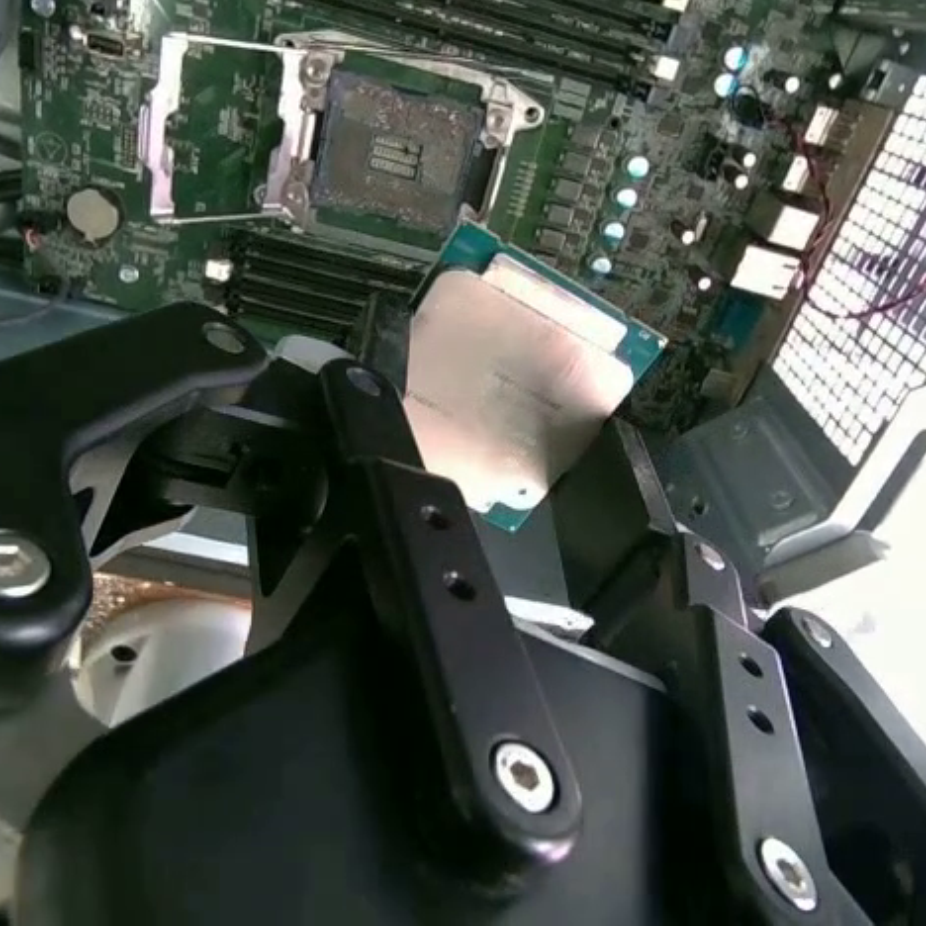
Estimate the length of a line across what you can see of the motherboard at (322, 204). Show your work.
Actual size ~ 29.5 cm
Endpoints: (22, 204), (750, 204)
Size in pixels = 750 - 22 = 728 px
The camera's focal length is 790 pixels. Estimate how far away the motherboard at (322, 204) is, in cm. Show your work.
Depth = focal length * actual size / size in pixels = 790 * 29.5 / 728 = 32.0 cm
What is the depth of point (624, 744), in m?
0.080
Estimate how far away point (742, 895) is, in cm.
6.3
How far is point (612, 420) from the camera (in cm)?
14.8
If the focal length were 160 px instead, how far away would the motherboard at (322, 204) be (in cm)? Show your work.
Depth = focal length * actual size / size in pixels = 160 * 29.5 / 728 = 6.5 cm
